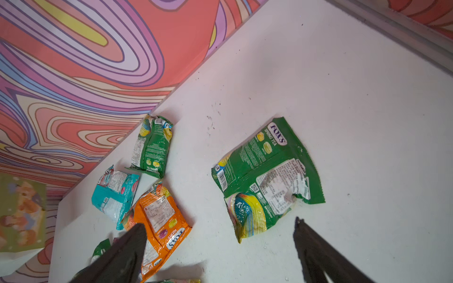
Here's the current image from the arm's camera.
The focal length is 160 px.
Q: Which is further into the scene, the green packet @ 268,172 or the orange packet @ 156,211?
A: The orange packet.
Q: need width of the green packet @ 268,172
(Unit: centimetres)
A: 15.1 centimeters.
